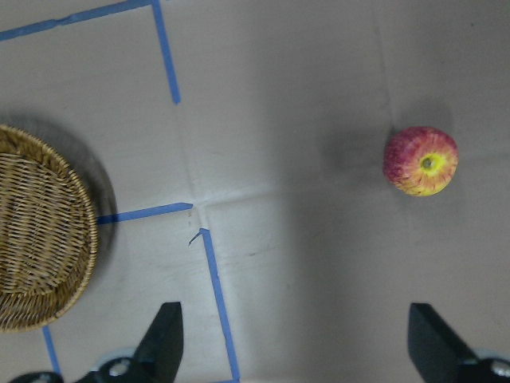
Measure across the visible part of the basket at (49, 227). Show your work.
Physical size ≈ 20.3 cm
Endpoints: (49, 146), (49, 322)
Size in pixels = 322 - 146 = 176 px
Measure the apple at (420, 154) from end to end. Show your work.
Physical size ≈ 6.7 cm
Endpoints: (420, 127), (420, 195)
Size in pixels = 195 - 127 = 68 px
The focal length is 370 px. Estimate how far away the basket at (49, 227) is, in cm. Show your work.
Distance from the camera = focal length * physical size / size in pixels = 370 * 20.3 / 176 = 42.7 cm
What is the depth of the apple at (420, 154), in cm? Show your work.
Distance from the camera = focal length * physical size / size in pixels = 370 * 6.7 / 68 = 36.5 cm
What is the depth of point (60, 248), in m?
0.448
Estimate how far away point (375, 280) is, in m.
0.435
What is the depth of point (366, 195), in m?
0.420
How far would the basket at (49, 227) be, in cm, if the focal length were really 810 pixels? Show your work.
Distance from the camera = focal length * physical size / size in pixels = 810 * 20.3 / 176 = 93.4 cm
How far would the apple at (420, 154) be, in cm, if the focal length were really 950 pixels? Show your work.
Distance from the camera = focal length * physical size / size in pixels = 950 * 6.7 / 68 = 93.6 cm
